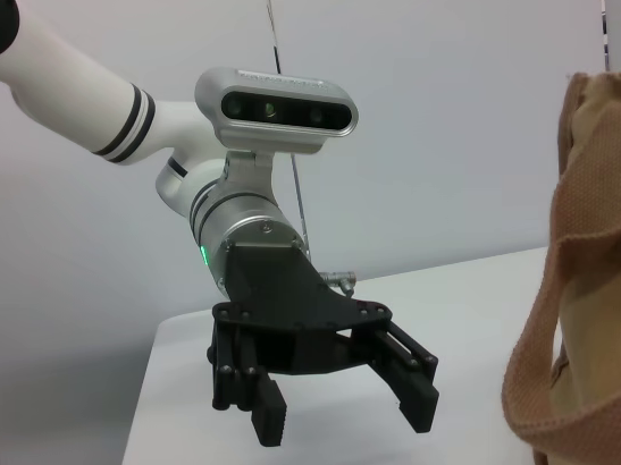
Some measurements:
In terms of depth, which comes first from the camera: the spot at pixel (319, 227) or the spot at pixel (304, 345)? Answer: spot at pixel (304, 345)
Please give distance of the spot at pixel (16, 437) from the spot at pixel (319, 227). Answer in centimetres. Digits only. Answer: 44.7
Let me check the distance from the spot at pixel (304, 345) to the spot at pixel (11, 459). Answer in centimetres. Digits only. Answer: 64.4
